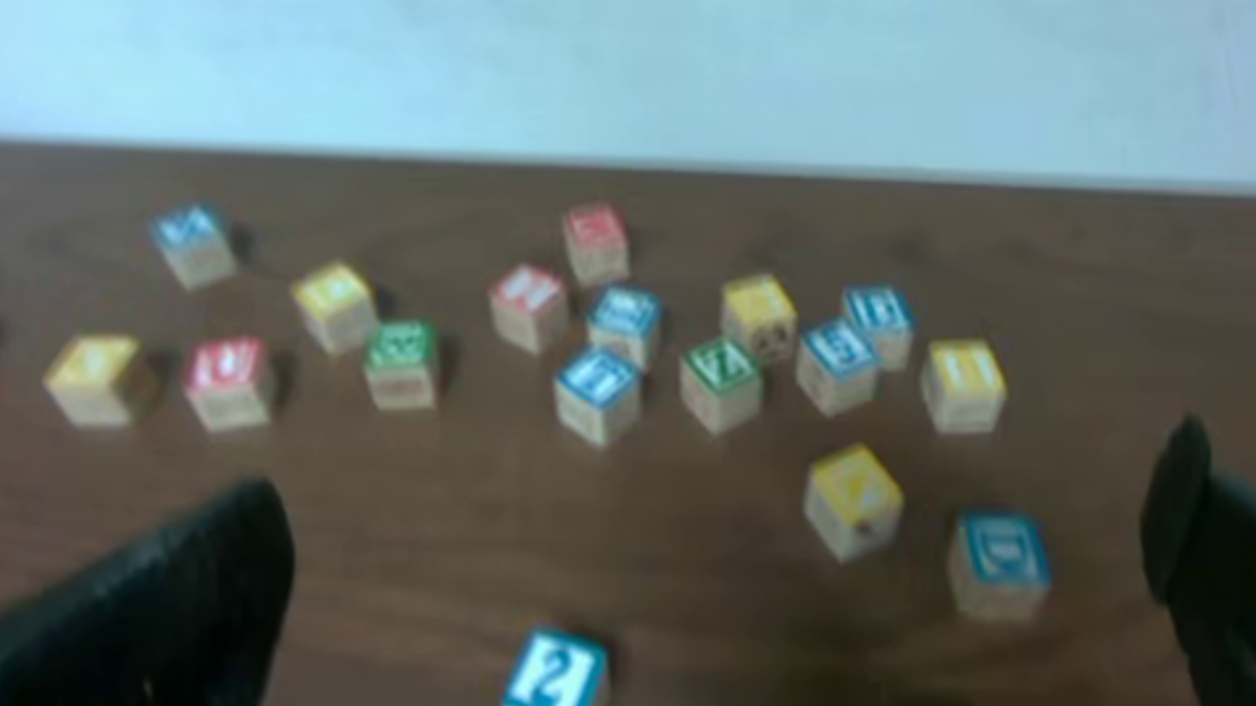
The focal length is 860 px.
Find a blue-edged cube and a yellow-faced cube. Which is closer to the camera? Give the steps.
Blue-edged cube: at (549, 662), depth: about 31.1 cm
Yellow-faced cube: at (759, 317), depth: about 45.3 cm
Comparison: 31.1 < 45.3
Closer: blue-edged cube
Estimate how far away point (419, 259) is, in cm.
52.6
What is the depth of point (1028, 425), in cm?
43.8
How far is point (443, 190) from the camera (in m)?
0.579
